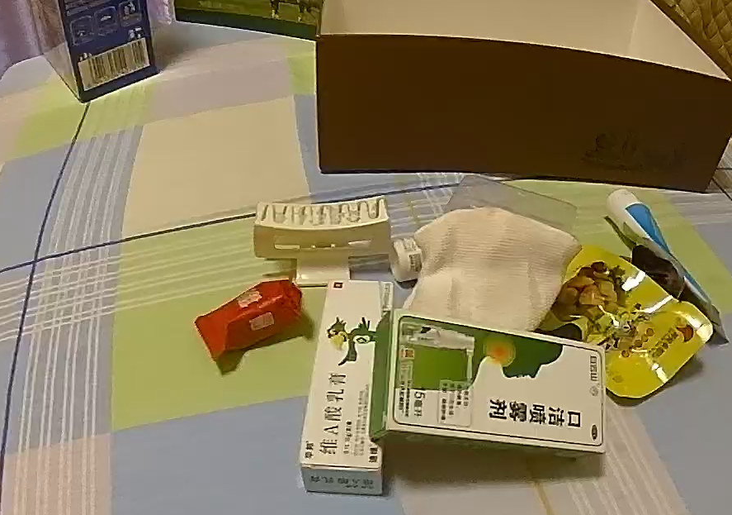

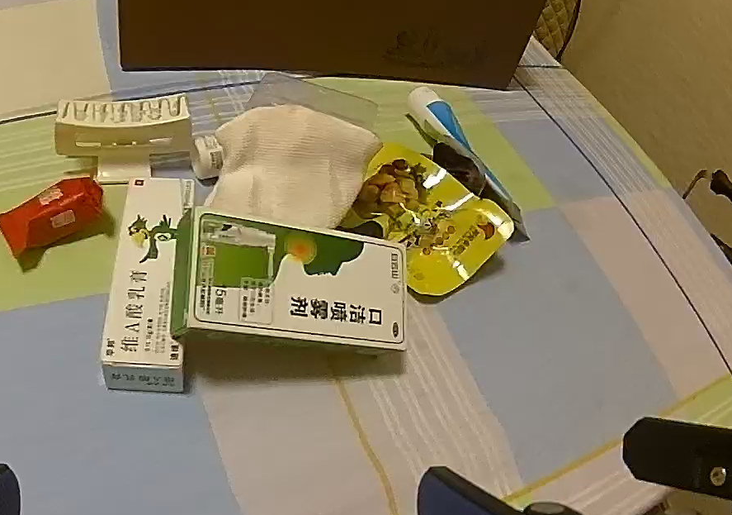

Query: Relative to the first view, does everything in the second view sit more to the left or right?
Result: left
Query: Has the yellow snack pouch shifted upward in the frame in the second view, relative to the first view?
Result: yes
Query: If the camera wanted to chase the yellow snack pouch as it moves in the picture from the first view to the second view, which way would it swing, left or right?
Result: left
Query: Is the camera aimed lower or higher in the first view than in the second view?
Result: higher
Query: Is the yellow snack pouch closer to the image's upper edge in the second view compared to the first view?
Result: yes
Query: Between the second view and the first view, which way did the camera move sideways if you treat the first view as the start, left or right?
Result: right
